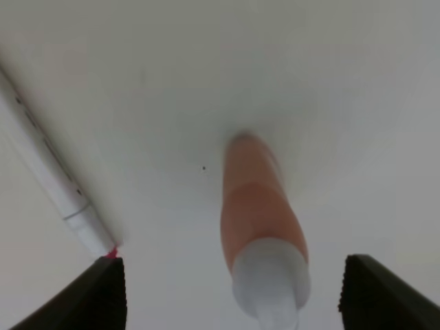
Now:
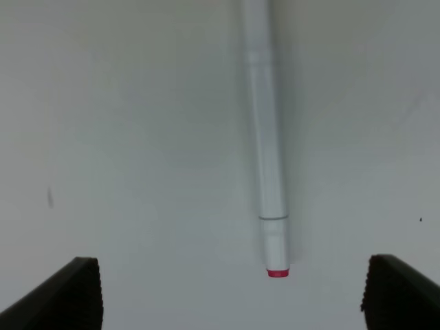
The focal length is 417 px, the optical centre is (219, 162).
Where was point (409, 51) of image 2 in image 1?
[100, 34]
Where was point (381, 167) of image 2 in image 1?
[137, 136]
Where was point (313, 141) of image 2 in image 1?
[72, 137]
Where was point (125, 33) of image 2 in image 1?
out of view
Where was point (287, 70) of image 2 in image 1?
[16, 88]
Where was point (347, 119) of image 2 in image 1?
[86, 108]
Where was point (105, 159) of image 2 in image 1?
out of view
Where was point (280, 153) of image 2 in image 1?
[49, 158]
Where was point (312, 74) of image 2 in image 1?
[37, 84]
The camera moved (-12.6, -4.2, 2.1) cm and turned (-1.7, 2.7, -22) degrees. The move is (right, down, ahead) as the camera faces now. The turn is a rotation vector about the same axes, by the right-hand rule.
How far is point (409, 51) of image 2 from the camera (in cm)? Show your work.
Same point in image 1: (100, 34)
Lens distortion: small
Without the rotation = (100, 34) rotated by (1.7, -2.7, 22) degrees = (138, -21)
Parallax in x = 138 - 409 = -271 px
Pixels from centre = 138 - 219 = -81 px
Depth = (focal length · move right - pixels from centre · move ahead) / parallax = (417 · (-12.6) - (-81) · 2.1) / (-271) = (-5254.2 - (-170.1)) / (-271) = -5084.1 / (-271) = 18.8 cm
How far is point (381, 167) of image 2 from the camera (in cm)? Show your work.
Same point in image 1: (137, 136)
Lens distortion: small
Without the rotation = (137, 136) rotated by (1.7, -2.7, 22) degrees = (135, 91)
Parallax in x = 135 - 381 = -246 px
Pixels from centre = 135 - 219 = -84 px
Depth = (focal length · move right - pixels from centre · move ahead) / parallax = (417 · (-12.6) - (-84) · 2.1) / (-246) = (-5254.2 - (-176.4)) / (-246) = -5077.8 / (-246) = 20.6 cm
